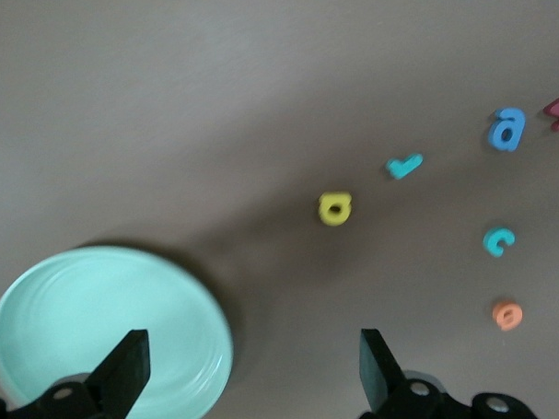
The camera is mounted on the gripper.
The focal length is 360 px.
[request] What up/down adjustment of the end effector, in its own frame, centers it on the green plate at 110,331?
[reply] down by 6.7 centimeters
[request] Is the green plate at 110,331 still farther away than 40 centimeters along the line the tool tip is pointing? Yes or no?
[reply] no
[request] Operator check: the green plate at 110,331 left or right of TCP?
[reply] left
